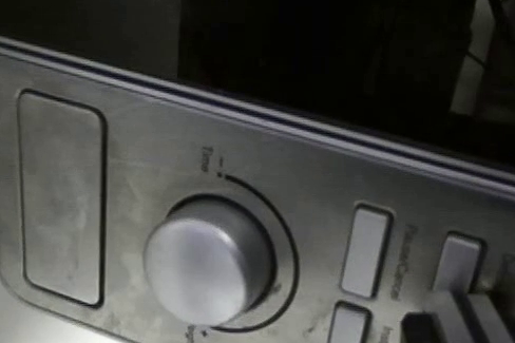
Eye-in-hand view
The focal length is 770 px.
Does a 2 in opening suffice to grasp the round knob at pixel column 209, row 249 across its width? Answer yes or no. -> Yes.
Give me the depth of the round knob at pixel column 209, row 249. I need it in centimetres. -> 18 cm.
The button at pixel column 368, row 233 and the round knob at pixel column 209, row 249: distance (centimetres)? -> 4 cm.
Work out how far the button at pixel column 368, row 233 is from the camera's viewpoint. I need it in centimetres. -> 18 cm.
